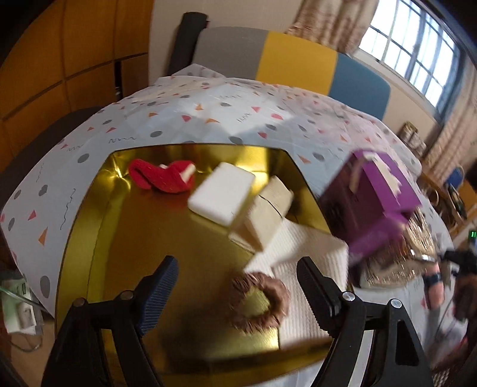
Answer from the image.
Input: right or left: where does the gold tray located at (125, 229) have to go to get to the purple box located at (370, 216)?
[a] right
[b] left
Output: a
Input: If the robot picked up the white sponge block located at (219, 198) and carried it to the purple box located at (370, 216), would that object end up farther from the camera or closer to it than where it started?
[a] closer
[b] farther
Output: a
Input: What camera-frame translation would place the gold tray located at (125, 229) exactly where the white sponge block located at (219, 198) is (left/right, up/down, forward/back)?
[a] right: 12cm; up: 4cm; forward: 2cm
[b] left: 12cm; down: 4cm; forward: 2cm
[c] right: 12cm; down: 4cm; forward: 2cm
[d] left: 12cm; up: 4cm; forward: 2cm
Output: a
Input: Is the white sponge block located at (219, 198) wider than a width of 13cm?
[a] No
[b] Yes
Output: a
